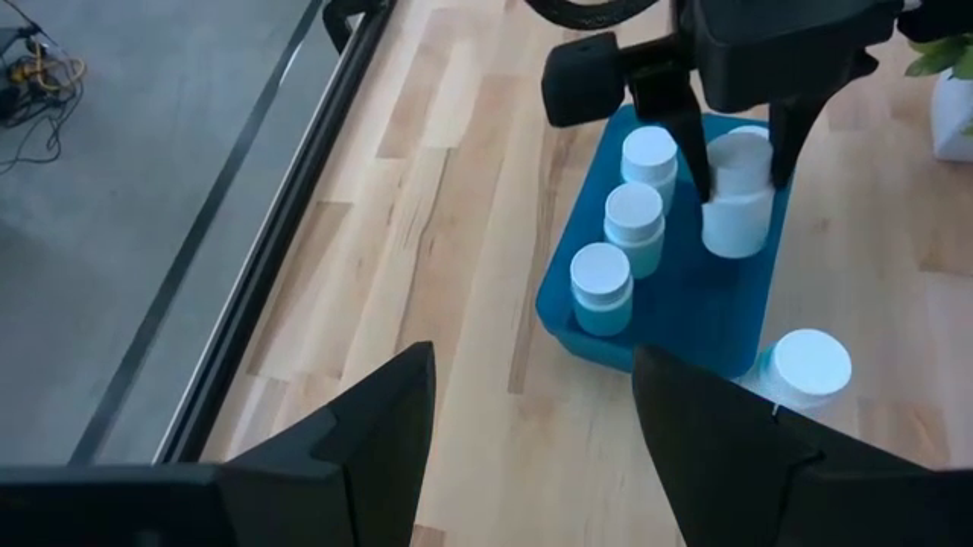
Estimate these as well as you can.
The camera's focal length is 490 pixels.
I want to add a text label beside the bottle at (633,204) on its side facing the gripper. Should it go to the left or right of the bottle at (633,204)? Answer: left
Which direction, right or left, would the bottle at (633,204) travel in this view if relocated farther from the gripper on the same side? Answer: right
